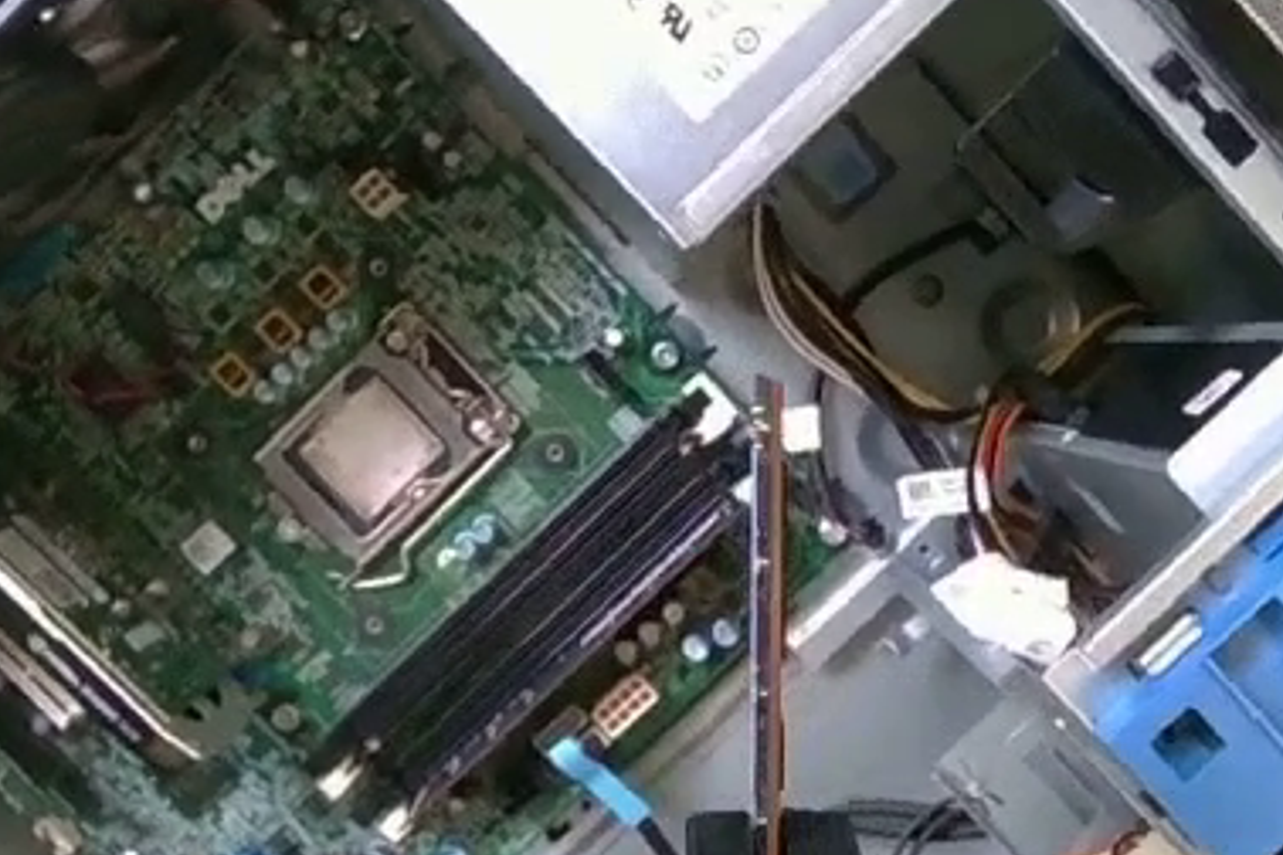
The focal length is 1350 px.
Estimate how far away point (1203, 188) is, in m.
0.275
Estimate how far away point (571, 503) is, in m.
0.393
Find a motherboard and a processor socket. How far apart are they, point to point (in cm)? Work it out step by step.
Motherboard: at (300, 490), depth ≈ 39.3 cm
Processor socket: at (405, 429), depth ≈ 39.3 cm
Offset in the image plane ≈ 3.6 cm
Depth offset = 39.3 − 39.3 = 0.0 cm
Total distance = √(offset in the image plane² + depth offset²) = √(3.6² + 0.0²) = 3.6 cm
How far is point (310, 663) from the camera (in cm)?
40.2
